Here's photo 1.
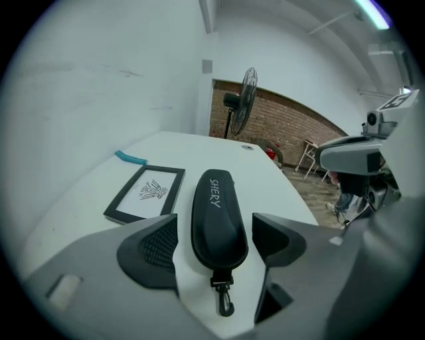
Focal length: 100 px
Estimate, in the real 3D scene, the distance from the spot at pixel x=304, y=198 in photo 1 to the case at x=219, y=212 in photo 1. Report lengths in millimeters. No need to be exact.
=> The distance is about 1928 millimeters.
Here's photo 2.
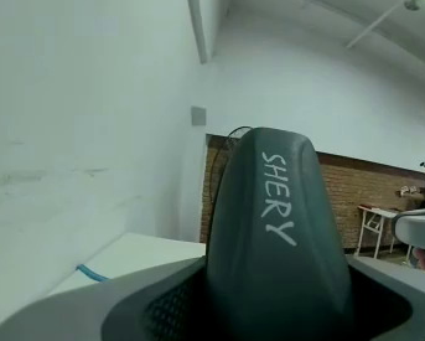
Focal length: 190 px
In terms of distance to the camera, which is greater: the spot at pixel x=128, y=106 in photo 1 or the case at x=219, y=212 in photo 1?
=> The farther one is the spot at pixel x=128, y=106 in photo 1.
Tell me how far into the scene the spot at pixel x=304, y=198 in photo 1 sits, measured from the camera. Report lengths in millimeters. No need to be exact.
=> Around 1267 millimeters.
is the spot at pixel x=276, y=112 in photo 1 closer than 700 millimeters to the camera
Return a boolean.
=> False
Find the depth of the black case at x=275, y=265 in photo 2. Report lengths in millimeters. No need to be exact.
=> The black case at x=275, y=265 in photo 2 sits about 76 millimeters away.
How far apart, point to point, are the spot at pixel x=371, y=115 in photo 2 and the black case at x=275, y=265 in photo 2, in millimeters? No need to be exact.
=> Roughly 2704 millimeters.
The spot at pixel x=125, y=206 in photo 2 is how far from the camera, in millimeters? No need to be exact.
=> The depth is 828 millimeters.
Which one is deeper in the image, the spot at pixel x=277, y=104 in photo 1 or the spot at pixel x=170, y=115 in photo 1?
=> The spot at pixel x=277, y=104 in photo 1 is further.
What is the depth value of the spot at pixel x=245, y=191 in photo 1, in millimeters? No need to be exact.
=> Its depth is about 209 millimeters.
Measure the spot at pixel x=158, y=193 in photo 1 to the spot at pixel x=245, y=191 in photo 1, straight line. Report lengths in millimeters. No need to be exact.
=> Approximately 174 millimeters.
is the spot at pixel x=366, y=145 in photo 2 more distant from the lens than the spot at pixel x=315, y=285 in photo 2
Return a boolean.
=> True
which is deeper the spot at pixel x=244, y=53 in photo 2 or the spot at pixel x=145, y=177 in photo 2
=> The spot at pixel x=244, y=53 in photo 2 is the farther one.
